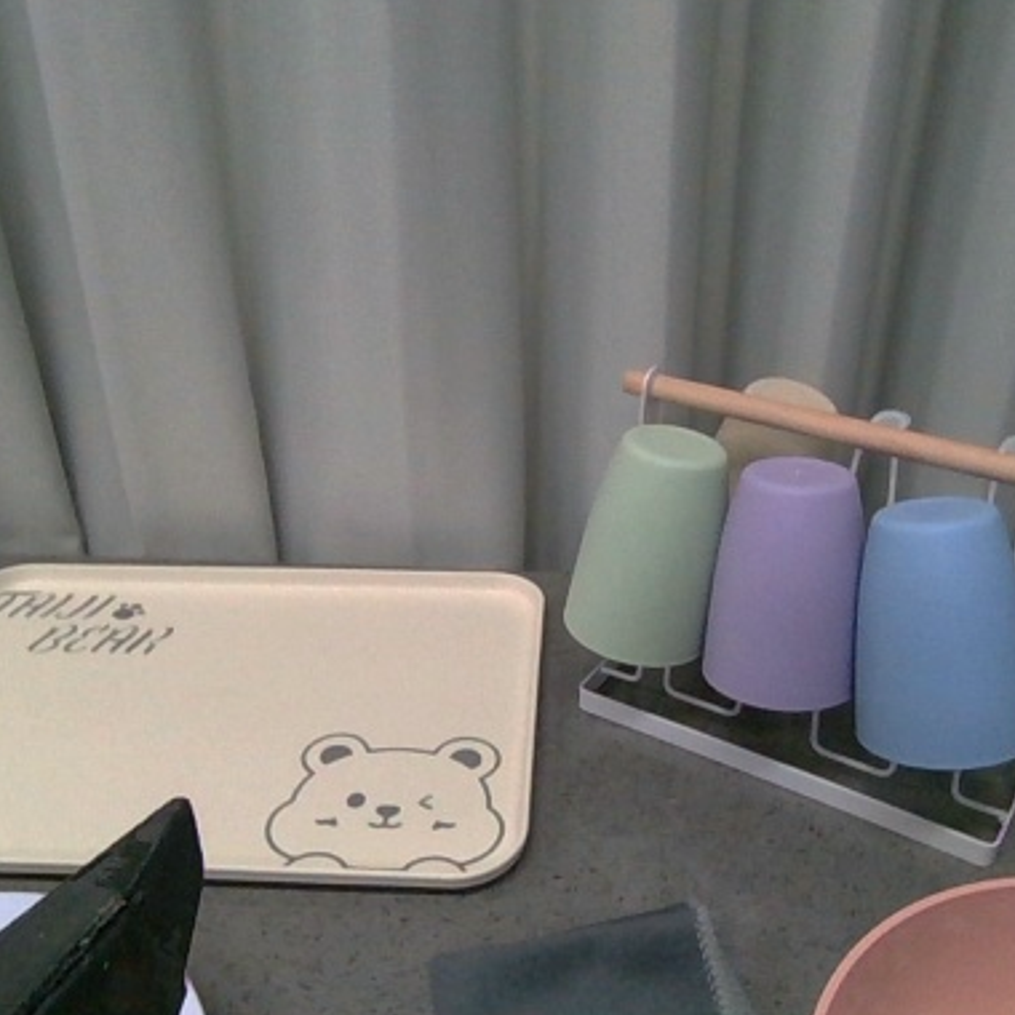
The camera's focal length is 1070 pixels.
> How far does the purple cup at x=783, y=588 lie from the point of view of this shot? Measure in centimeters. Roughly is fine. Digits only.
48
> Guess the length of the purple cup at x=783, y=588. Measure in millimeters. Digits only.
118
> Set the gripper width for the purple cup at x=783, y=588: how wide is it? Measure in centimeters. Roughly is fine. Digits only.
7
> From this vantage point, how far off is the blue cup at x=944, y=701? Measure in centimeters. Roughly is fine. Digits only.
45
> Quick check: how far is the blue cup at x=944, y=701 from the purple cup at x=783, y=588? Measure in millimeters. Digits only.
84
